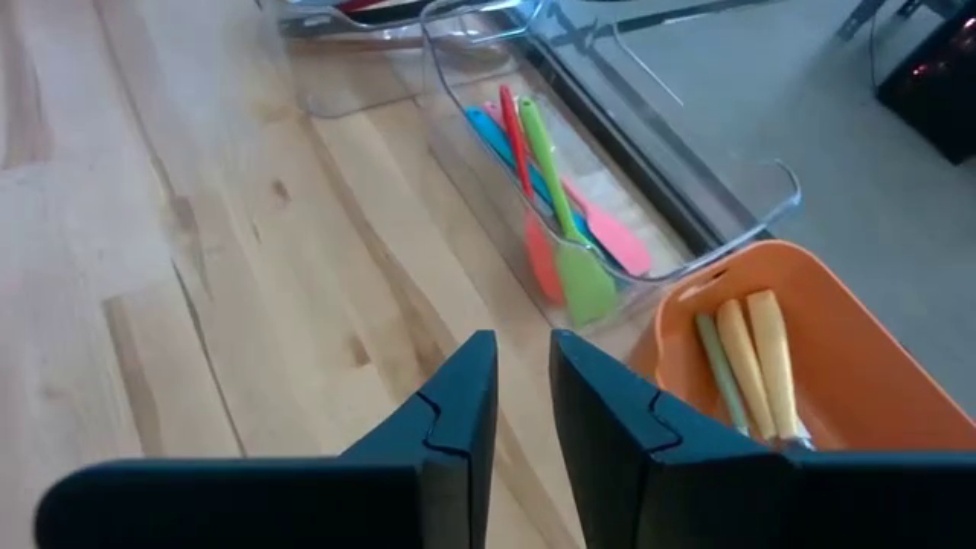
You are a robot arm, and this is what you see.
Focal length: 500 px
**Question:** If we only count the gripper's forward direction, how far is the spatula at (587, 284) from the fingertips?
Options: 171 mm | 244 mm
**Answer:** 244 mm

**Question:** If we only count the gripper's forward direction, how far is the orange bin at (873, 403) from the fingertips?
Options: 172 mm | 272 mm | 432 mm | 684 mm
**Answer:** 172 mm

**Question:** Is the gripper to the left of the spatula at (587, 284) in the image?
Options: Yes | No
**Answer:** Yes

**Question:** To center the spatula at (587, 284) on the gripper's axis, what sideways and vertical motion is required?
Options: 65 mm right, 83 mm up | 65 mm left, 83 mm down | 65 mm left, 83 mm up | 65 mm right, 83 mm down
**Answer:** 65 mm right, 83 mm down

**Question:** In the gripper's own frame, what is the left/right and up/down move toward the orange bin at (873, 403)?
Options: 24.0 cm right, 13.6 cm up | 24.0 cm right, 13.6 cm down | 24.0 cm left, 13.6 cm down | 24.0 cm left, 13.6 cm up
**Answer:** 24.0 cm right, 13.6 cm down

